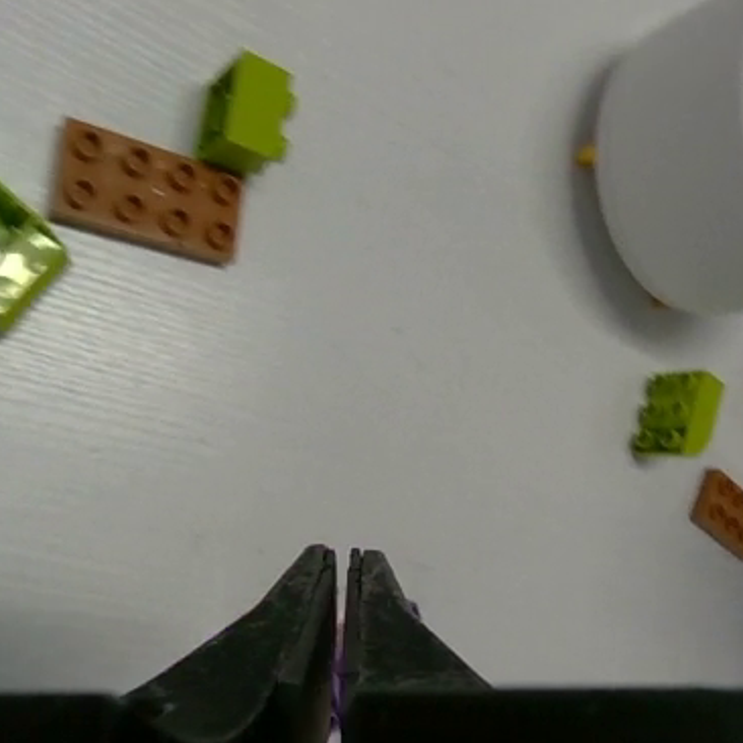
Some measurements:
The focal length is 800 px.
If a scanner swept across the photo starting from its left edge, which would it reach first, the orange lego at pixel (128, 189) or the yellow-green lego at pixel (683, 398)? The orange lego.
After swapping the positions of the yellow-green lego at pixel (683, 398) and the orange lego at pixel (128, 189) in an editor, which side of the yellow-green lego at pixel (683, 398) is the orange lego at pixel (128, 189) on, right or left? Right.
